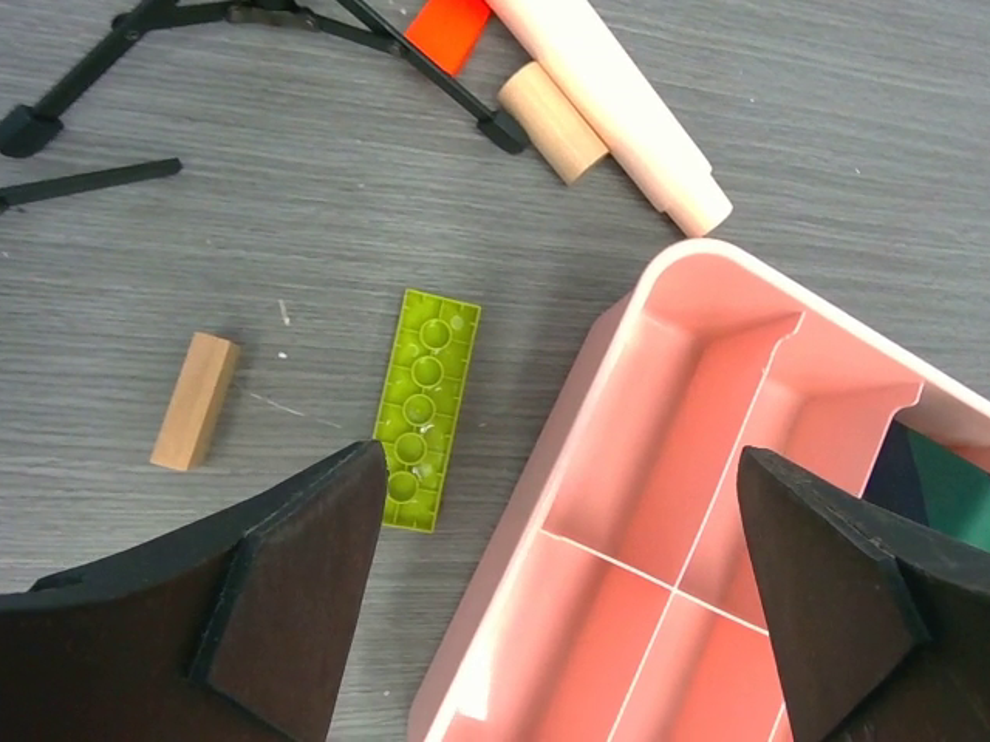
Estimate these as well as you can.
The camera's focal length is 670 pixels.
**Question:** From the camera's view, to catch the pale wooden roller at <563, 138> before it topples sideways into the small wooden block at <181, 447>, put the support on its right or left side?
**Answer:** left

**Question:** Turn the image upside down: which of the small wooden block at <181, 447> or the pale wooden roller would now appear higher?
**Answer:** the small wooden block

**Question:** In top-left-origin pixel coordinates, is the y of the pale wooden roller minus the y of the small wooden block at <181, 447> positive or negative?
**Answer:** negative

**Question:** If a flashlight at the small wooden block at <181, 447> were aimed straight at the pale wooden roller, which way across the photo would its beam point, right or left?
**Answer:** right

